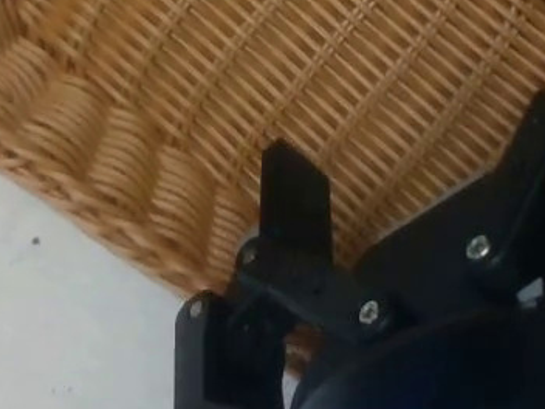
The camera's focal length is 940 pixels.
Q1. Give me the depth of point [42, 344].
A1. 384 mm

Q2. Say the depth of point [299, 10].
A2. 341 mm

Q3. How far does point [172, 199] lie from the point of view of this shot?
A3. 329 mm

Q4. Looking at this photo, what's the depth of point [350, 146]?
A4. 353 mm

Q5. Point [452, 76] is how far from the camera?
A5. 347 mm

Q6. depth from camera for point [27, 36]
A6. 337 mm

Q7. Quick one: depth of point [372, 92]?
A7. 347 mm

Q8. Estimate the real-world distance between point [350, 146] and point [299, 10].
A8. 54 mm

